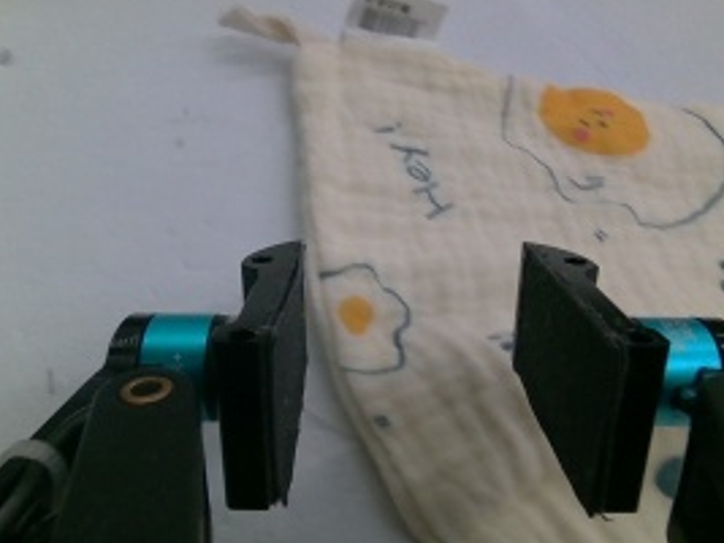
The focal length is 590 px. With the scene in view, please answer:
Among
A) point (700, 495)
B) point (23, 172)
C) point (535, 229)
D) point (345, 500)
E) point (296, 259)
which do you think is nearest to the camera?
point (700, 495)

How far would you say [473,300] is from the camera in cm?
14.5

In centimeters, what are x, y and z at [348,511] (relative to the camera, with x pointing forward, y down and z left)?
(11.5, 4.7, 0.3)

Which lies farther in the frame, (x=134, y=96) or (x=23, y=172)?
(x=134, y=96)

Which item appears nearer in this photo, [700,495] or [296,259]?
[700,495]

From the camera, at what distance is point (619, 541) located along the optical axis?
0.099 metres

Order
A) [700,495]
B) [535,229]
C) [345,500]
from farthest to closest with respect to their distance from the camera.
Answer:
[535,229], [345,500], [700,495]

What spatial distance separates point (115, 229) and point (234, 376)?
0.084 m

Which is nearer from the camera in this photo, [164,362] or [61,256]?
[164,362]

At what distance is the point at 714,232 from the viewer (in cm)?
17.8

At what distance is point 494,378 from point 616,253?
69mm

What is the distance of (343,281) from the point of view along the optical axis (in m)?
0.142

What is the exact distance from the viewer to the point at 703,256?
0.172m

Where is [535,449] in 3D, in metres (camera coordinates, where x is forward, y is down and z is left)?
(0.107, 0.032, -0.031)

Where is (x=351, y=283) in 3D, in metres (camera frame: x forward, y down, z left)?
(0.142, 0.003, 0.003)

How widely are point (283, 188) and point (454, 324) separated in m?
0.057

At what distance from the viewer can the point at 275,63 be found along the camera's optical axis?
0.602 feet

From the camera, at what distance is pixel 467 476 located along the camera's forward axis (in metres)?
0.110

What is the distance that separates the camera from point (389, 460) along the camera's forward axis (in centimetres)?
12.0

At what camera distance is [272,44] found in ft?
0.619

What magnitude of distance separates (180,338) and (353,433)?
0.057 meters

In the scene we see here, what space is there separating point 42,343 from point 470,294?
0.097 meters

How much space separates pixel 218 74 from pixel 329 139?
4.1 centimetres
